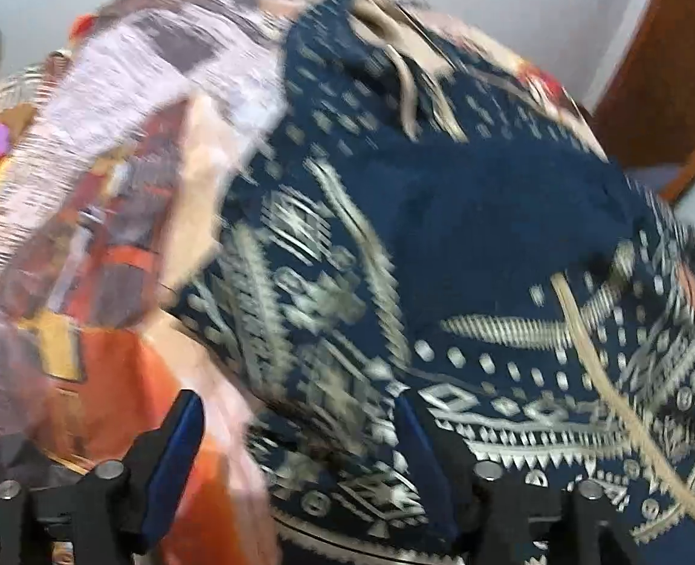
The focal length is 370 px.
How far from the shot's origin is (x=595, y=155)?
0.31m

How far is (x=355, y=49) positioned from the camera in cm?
28.5

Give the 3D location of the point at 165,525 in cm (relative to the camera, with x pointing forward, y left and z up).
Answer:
(6.4, 4.0, -5.6)

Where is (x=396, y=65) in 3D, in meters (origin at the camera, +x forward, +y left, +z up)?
(0.264, -0.044, 0.175)

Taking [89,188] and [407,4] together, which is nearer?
[89,188]

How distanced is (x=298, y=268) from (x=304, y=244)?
17 mm

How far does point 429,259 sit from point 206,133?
0.21 m

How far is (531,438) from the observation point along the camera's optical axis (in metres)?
0.17

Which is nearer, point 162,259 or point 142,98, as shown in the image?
point 162,259

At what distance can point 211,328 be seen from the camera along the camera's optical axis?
198 millimetres

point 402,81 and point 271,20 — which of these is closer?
point 402,81

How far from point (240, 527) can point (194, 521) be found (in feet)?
0.10

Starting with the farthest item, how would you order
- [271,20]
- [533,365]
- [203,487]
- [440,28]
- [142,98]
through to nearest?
[440,28]
[271,20]
[142,98]
[533,365]
[203,487]

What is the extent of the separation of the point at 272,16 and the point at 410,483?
58.1 cm

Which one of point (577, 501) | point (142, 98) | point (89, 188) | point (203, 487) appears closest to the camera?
point (577, 501)

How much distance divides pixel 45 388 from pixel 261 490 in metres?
0.14

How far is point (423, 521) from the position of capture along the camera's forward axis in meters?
0.14

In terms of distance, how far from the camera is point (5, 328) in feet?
0.47

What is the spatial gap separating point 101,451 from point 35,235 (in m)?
0.16

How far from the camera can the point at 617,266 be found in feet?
0.78

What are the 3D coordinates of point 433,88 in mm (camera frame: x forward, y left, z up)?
(307, -84, 180)

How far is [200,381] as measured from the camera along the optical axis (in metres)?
0.21

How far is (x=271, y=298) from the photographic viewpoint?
0.19 metres
